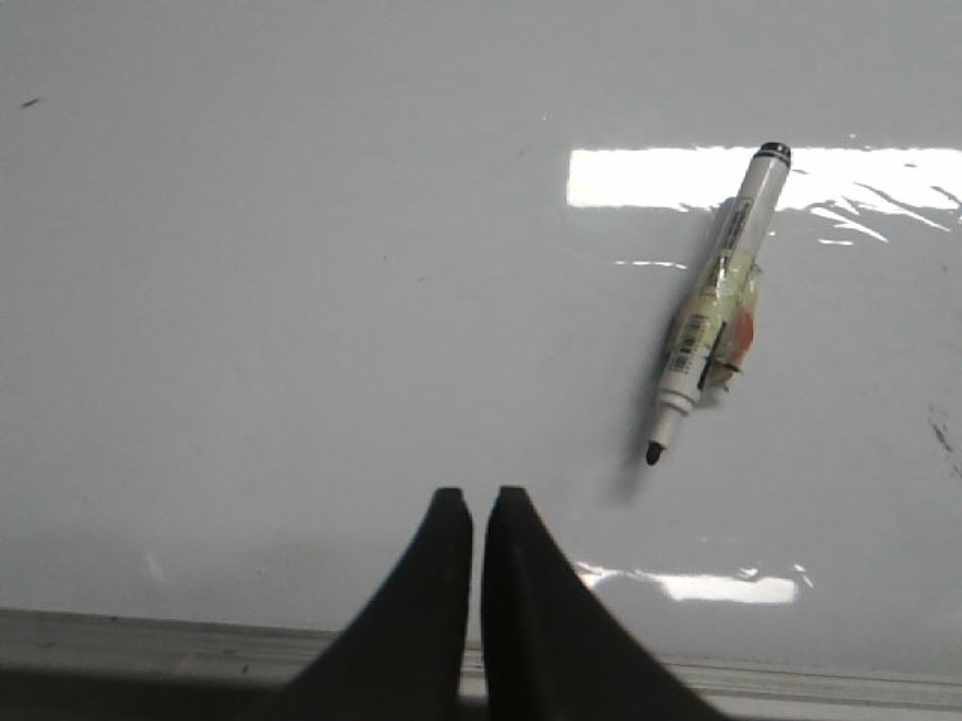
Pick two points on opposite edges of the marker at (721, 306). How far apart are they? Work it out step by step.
Physical size ~ 2.6 cm
Endpoints: (688, 295), (751, 316)
Apparent size = sqrt((751 - 688)**2 + (316 - 295)**2) = 66 px
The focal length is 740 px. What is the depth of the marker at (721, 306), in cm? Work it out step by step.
Depth = focal length * physical size / apparent size = 740 * 2.6 / 66 = 29.2 cm
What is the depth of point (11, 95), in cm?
32.0
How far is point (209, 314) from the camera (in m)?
0.289
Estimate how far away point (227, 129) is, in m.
0.317
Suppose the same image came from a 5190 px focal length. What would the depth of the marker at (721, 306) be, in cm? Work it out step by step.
Depth = focal length * physical size / apparent size = 5190 * 2.6 / 66 = 204.5 cm
